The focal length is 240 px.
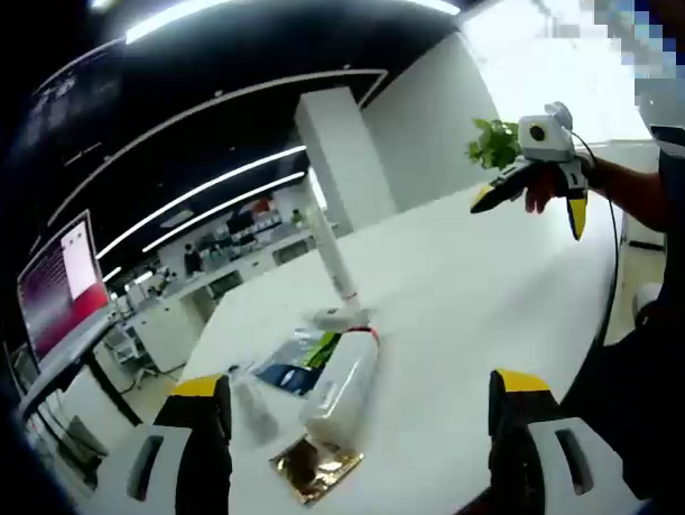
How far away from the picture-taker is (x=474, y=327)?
0.231 metres

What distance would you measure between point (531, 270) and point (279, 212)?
5458 mm

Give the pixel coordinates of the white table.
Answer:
(479, 311)

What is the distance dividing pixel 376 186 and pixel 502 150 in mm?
2312

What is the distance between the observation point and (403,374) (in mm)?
213

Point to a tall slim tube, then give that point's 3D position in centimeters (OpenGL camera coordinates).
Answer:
[332,254], at (-1.5, 0.5, -35.8)

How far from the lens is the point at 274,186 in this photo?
207.85 inches

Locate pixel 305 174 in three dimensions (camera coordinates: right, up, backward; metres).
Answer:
(-0.895, 1.980, -5.401)

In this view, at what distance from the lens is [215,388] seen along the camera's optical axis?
0.079 m

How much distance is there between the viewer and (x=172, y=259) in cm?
499.5

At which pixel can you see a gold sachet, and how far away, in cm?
[313,468], 13.4 cm

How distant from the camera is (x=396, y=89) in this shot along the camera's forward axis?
2932 millimetres

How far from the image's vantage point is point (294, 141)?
14.517 ft

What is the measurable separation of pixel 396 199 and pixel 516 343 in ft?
14.253

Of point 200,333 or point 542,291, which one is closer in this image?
point 542,291

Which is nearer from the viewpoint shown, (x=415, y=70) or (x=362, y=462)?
(x=362, y=462)

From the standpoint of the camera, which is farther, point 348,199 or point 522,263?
point 348,199

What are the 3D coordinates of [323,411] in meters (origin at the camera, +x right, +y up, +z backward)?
(-0.016, -0.119, -0.157)

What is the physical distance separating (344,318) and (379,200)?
9.515 feet

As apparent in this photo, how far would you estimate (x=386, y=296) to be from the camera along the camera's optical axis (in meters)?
0.403
